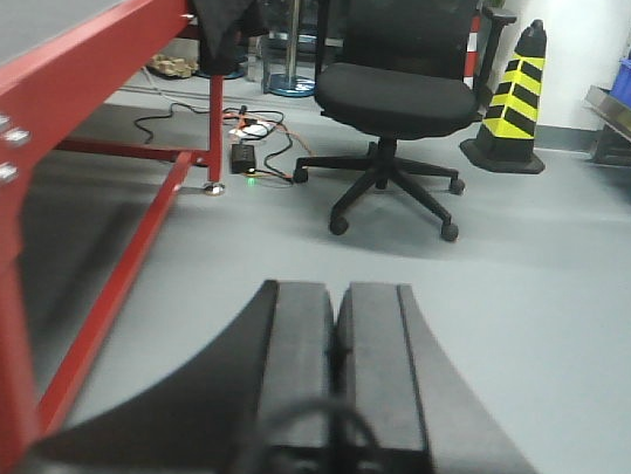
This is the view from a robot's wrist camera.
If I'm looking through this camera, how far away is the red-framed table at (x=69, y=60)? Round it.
Depth: 70 centimetres.
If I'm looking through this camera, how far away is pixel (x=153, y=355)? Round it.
Depth: 133 centimetres.
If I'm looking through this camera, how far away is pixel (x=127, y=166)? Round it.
Depth: 217 centimetres.
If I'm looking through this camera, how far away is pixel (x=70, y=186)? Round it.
Depth: 199 centimetres.
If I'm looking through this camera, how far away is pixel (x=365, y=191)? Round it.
Depth: 200 centimetres.
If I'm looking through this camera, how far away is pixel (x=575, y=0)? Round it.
Depth: 247 centimetres.
